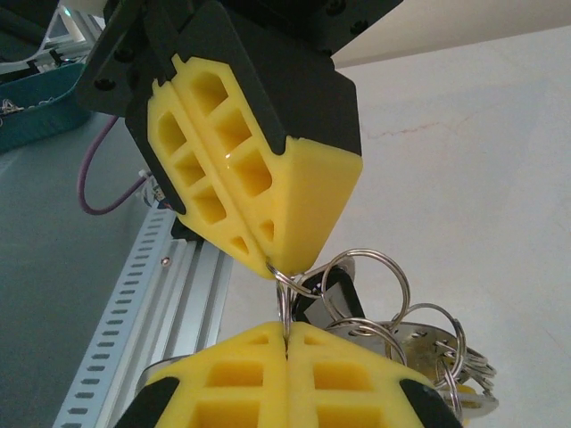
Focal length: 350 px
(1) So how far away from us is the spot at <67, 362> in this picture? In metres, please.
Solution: 0.320 m.
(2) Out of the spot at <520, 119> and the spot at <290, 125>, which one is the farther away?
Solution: It would be the spot at <520, 119>.
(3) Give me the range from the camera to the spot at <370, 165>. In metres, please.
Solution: 0.404 m.
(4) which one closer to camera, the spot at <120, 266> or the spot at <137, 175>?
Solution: the spot at <120, 266>
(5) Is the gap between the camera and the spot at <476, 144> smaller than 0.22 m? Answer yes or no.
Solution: no
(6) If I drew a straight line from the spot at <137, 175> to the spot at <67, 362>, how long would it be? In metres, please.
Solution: About 0.267 m apart.
